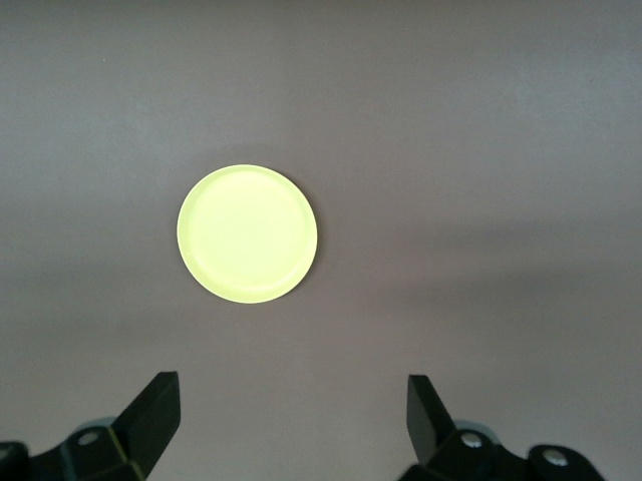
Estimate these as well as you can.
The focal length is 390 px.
Q: For my lab report, what is the width of the yellow disc (centimetres)? Number only.
A: 18.9
